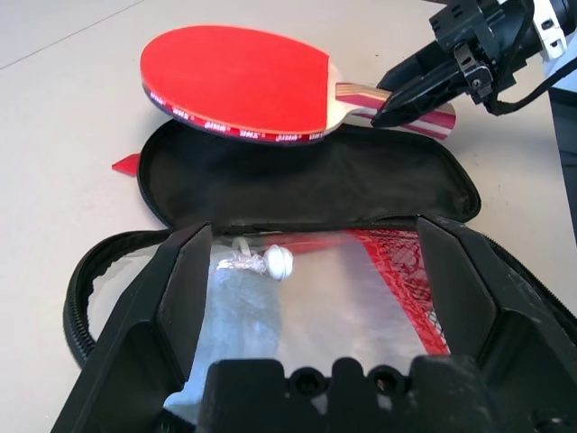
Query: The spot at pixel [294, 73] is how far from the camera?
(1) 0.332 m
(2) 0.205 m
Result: 1
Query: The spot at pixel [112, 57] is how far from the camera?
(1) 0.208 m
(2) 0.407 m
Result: 2
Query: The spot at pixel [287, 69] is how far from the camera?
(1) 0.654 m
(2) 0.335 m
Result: 2
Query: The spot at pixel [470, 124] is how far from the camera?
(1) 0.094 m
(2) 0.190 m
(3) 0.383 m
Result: 3
